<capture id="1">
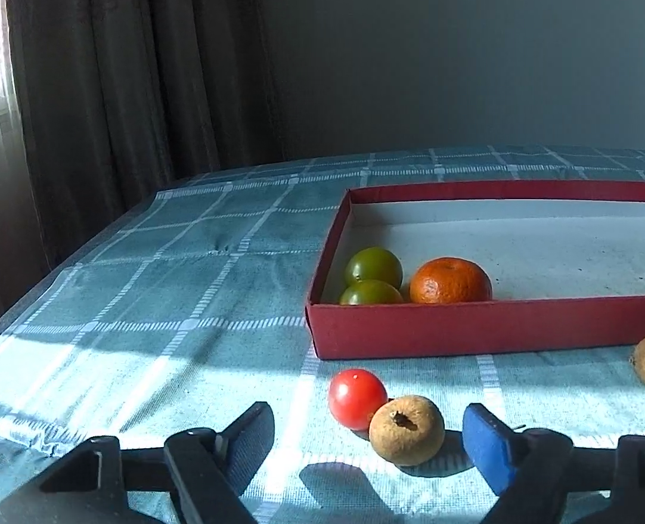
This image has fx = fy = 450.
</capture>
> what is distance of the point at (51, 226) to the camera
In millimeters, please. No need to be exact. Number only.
738
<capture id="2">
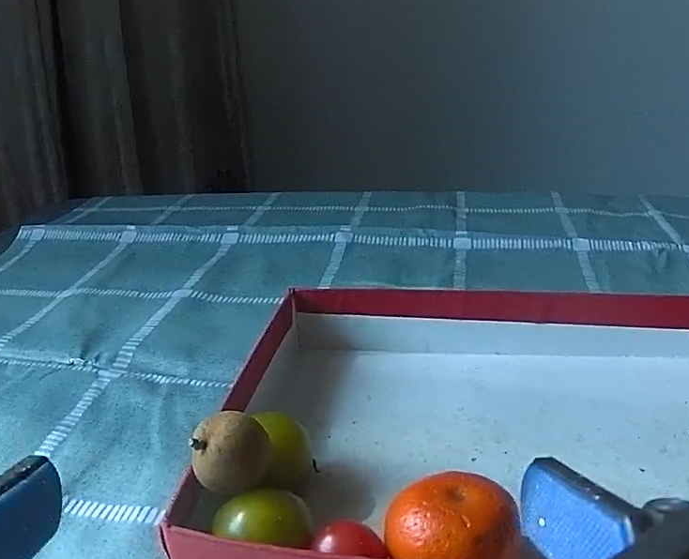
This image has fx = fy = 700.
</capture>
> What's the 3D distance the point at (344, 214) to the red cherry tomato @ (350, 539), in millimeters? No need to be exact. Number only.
438
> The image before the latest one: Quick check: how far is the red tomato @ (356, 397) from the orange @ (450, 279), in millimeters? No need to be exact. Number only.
84
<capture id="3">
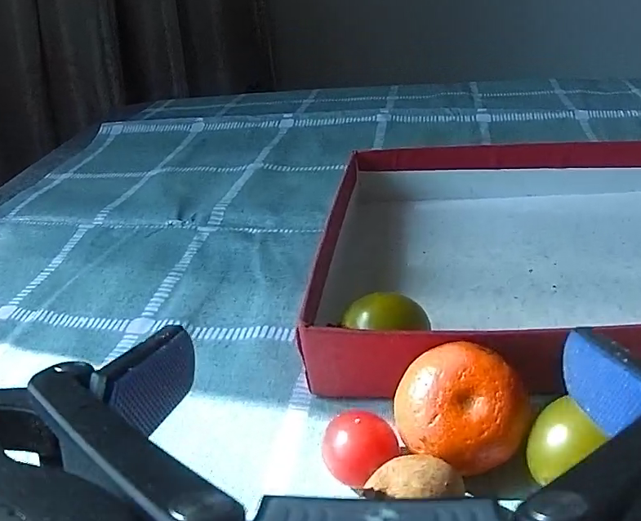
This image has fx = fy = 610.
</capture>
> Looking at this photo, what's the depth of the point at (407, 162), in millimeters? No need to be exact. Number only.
381
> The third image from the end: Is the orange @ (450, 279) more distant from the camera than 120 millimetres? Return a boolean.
true
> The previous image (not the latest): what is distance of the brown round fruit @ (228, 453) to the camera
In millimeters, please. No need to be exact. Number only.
220
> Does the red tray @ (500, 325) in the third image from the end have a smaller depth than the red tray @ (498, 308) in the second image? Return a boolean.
true
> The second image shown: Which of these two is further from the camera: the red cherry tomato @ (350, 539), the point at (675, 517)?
red cherry tomato @ (350, 539)
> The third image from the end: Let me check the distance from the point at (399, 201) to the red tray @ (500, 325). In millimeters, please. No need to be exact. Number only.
196
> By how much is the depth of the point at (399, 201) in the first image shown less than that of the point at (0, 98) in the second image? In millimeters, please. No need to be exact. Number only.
428
